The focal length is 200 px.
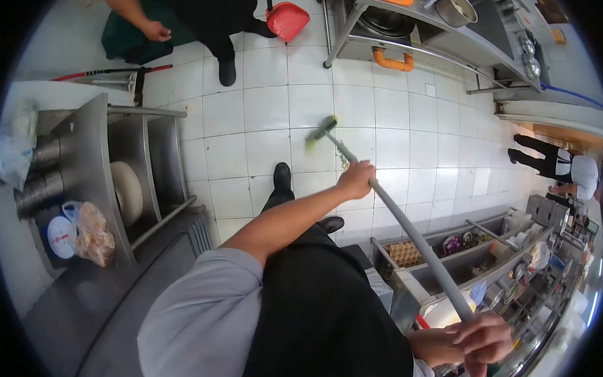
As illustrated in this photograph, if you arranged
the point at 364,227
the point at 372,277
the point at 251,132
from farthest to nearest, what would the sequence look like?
the point at 364,227
the point at 251,132
the point at 372,277

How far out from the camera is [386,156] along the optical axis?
143.0 centimetres

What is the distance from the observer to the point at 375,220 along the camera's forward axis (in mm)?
1585

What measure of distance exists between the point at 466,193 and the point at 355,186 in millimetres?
1907

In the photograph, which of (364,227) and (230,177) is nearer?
(230,177)

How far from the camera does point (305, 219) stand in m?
0.440

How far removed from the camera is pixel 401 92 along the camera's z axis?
1.307m

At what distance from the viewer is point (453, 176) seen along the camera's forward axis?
1.517m

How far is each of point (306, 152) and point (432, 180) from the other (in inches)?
44.88

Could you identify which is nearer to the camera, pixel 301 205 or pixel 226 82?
pixel 301 205

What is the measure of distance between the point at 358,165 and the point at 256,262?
439mm

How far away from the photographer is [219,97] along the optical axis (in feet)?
4.037

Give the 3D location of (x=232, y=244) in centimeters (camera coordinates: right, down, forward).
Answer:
(-14.1, 11.3, 38.6)

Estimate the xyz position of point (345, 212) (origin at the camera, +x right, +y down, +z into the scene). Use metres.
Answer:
(0.336, 0.179, 1.517)

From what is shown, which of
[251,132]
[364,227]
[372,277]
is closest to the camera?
[372,277]

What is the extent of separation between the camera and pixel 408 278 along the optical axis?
3.216ft

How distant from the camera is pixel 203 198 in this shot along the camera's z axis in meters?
1.423

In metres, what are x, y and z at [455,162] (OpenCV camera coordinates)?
(1.427, -0.251, 1.484)

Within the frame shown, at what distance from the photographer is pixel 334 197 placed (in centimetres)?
49.5

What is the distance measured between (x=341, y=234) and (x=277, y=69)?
1307mm

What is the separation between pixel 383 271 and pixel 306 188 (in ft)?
2.760

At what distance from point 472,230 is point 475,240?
0.151m
